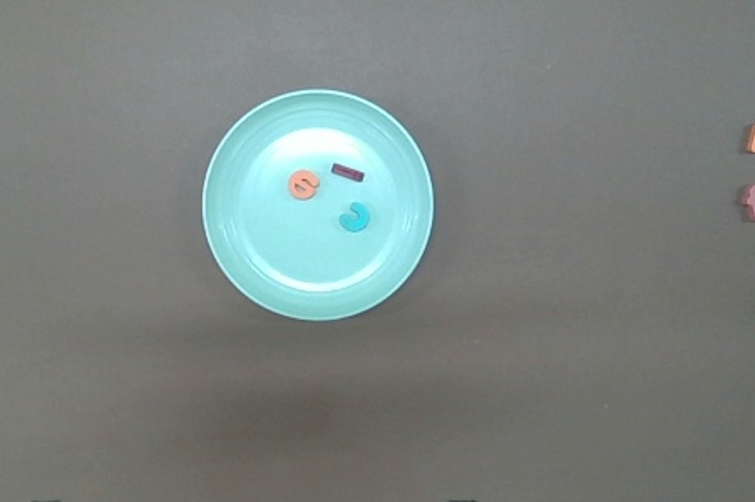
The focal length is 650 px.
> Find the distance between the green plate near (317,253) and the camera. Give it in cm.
around 57.9 centimetres
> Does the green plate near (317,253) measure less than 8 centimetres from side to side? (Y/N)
N
